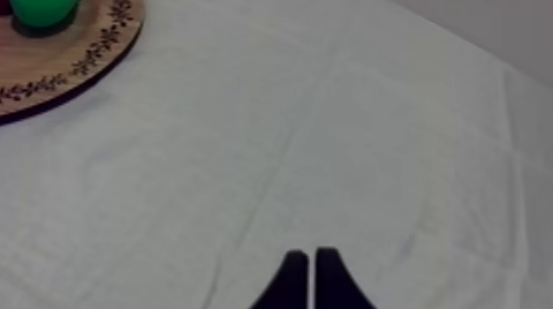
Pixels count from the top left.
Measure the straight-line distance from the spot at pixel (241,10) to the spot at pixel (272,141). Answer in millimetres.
Straight line: 205 mm.
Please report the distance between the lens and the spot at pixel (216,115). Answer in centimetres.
Its depth is about 37.7 cm.
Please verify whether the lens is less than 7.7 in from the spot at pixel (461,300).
No
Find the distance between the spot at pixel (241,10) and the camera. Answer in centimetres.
Roughly 49.6 cm from the viewpoint.
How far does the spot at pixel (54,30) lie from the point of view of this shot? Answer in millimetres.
The spot at pixel (54,30) sits about 418 mm away.
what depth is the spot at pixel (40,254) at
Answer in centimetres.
26.7 cm or so.
